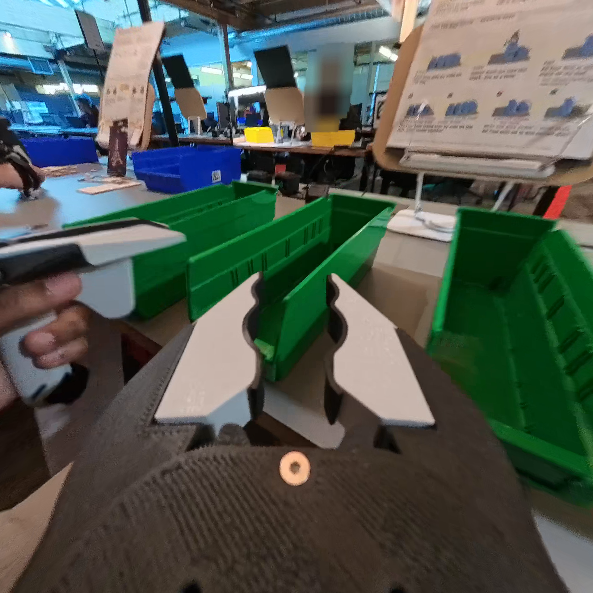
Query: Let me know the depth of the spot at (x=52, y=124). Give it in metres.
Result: 4.273 meters
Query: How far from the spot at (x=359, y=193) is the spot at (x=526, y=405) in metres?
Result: 0.722 meters
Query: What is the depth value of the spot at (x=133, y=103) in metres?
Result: 0.943 meters
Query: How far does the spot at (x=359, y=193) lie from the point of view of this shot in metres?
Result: 0.795 meters
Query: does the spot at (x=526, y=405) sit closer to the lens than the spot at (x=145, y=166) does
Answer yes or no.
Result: yes
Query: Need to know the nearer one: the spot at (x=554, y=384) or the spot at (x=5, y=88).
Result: the spot at (x=554, y=384)
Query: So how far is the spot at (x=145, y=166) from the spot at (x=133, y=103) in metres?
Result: 0.361 meters
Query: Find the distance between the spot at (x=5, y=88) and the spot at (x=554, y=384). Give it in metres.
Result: 7.531 meters
